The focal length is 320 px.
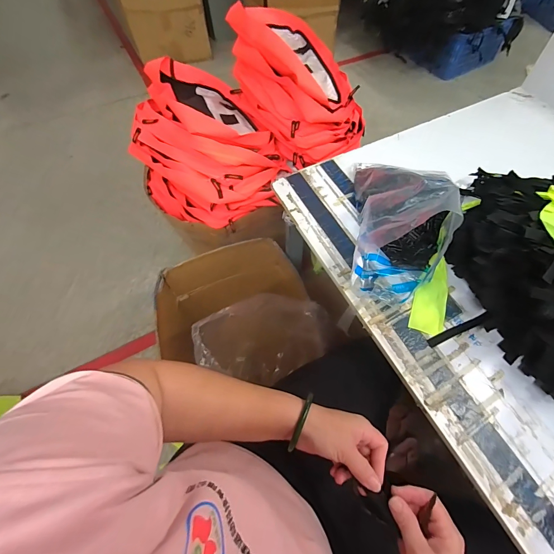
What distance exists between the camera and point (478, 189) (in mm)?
630

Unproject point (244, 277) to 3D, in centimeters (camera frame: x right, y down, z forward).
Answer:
(-11.0, -0.9, 119.0)

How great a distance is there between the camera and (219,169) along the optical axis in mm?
841

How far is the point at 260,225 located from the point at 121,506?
0.927m

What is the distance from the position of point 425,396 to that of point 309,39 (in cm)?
104.8

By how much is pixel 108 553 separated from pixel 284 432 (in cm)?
24.2

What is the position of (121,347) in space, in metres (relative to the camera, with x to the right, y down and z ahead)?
(-0.617, 0.268, 1.396)

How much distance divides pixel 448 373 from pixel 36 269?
194.4 cm

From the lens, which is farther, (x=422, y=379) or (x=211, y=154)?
(x=211, y=154)

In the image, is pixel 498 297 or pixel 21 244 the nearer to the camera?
pixel 498 297

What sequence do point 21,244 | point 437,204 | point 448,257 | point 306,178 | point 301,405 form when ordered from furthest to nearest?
1. point 21,244
2. point 306,178
3. point 448,257
4. point 437,204
5. point 301,405

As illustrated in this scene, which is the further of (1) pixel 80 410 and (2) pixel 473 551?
(2) pixel 473 551

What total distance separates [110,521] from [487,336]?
22.81 inches

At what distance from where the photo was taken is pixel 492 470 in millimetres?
457

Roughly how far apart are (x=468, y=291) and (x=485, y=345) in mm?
106

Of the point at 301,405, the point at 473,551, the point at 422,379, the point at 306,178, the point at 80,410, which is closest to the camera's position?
the point at 80,410

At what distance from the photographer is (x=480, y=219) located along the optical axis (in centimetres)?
50.6

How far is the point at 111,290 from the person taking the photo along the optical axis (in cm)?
158.9

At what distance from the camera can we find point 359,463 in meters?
0.393

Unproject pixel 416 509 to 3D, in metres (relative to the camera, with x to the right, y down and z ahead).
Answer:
(0.169, 0.274, 0.392)

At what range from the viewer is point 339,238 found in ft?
2.188

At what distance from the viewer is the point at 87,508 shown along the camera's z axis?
176 millimetres

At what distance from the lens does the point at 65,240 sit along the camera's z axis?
1847 millimetres
